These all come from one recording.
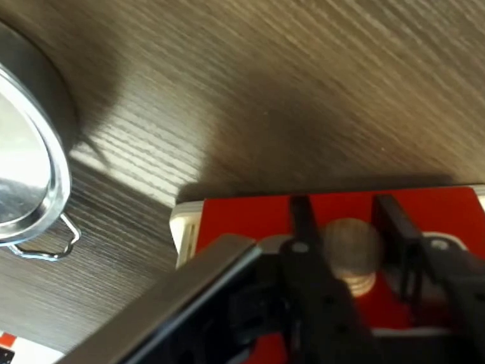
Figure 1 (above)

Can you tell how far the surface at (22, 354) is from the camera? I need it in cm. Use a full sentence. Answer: From the viewpoint of this photo, the surface at (22, 354) is 167.6 centimetres away.
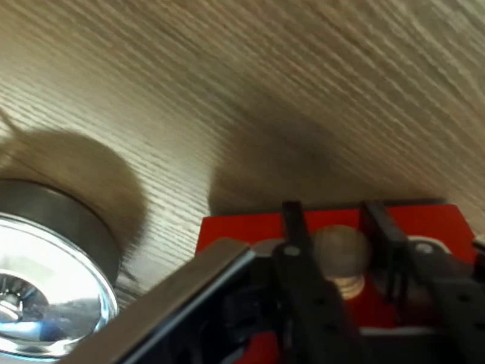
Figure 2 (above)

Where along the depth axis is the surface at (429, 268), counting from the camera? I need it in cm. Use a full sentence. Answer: Measured from the camera, the surface at (429, 268) is 11.8 centimetres away.
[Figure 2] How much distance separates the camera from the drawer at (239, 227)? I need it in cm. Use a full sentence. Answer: The camera sees the drawer at (239, 227) at a depth of 19.9 centimetres.
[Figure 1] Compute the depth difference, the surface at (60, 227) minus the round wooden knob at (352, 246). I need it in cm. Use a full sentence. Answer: The surface at (60, 227) is farther from the camera than the round wooden knob at (352, 246) by 7.8 centimetres.
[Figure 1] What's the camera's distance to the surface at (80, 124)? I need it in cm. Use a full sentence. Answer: The surface at (80, 124) appears at a camera distance of 20.3 centimetres.
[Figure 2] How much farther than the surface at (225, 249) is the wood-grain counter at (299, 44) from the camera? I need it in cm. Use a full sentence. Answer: The additional distance from the camera to the wood-grain counter at (299, 44), beyond the surface at (225, 249), is 3.5 centimetres.
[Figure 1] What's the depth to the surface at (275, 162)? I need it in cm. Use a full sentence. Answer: The surface at (275, 162) is at a depth of 20.6 centimetres.
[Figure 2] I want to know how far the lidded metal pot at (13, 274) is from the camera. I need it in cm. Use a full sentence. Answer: The lidded metal pot at (13, 274) is at a depth of 20.5 centimetres.
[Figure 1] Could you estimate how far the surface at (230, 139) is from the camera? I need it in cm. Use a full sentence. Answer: Seen from the camera, the surface at (230, 139) lies at a depth of 20.0 centimetres.
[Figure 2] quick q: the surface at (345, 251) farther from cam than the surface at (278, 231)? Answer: no
